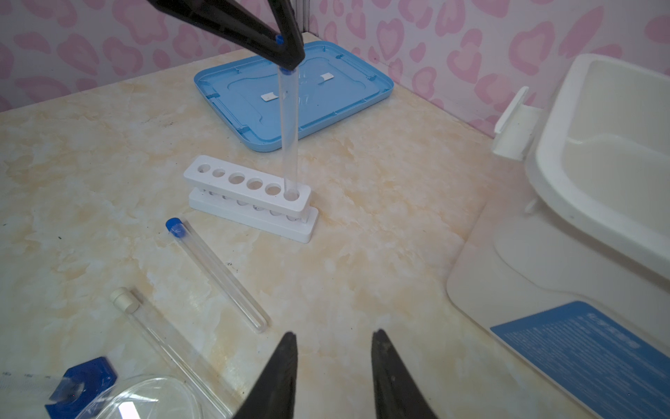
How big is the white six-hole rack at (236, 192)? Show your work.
Physical span ≈ 15.2 cm
Edges: (184, 176), (317, 217)
Apparent span = √((317 − 184)² + (217 − 176)²) = 139 px
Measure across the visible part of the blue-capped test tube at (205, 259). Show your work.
Physical span ≈ 15.8 cm
Edges: (170, 219), (266, 328)
Apparent span = √((266 − 170)² + (328 − 219)²) = 145 px
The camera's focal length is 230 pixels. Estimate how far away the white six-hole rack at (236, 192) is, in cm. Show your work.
Depth = focal length × physical span ÷ apparent span = 230 × 15.2 ÷ 139 = 25.2 cm
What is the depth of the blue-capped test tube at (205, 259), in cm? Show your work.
Depth = focal length × physical span ÷ apparent span = 230 × 15.8 ÷ 145 = 25.1 cm
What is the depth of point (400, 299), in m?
0.253
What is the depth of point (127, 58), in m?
0.486
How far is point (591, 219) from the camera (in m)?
0.105
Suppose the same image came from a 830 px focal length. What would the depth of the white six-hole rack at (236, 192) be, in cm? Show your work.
Depth = focal length × physical span ÷ apparent span = 830 × 15.2 ÷ 139 = 90.8 cm
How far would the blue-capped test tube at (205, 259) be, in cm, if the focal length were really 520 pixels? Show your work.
Depth = focal length × physical span ÷ apparent span = 520 × 15.8 ÷ 145 = 56.7 cm
